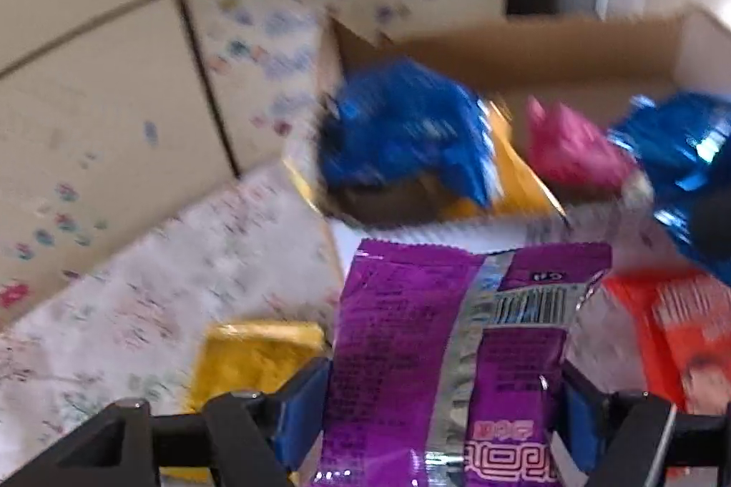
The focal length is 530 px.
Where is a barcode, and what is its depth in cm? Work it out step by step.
Pixel: (528, 305)
Opposite edges: (497, 305), (568, 305)
Size in the image = 568 - 497 = 71 px
Actual size ~ 2.0 cm
Distance from the camera = focal length * actual size / size in the image = 530 * 2.0 / 71 = 14.9 cm
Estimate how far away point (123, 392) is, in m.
0.246
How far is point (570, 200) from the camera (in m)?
0.296
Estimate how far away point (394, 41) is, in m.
0.360
